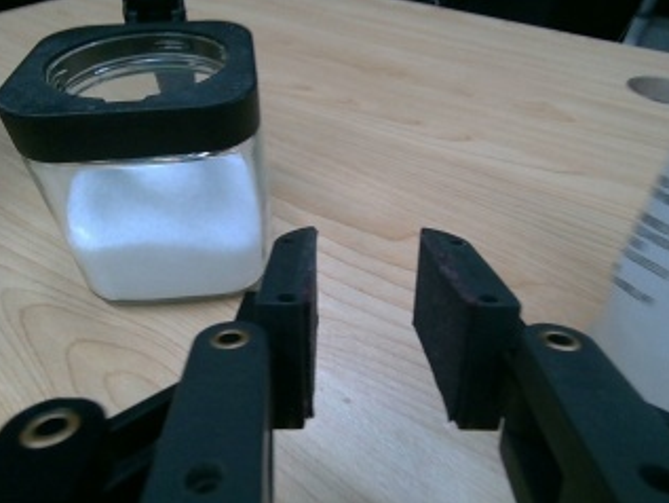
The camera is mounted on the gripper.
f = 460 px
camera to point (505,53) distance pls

374 millimeters.

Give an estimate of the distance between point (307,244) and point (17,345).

Approximately 131 millimeters.

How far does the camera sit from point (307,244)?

About 96 millimeters from the camera.

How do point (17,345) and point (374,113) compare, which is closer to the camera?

Pretty sure it's point (17,345).

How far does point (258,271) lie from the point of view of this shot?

Maybe 178 millimeters.

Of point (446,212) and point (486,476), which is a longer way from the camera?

Point (446,212).

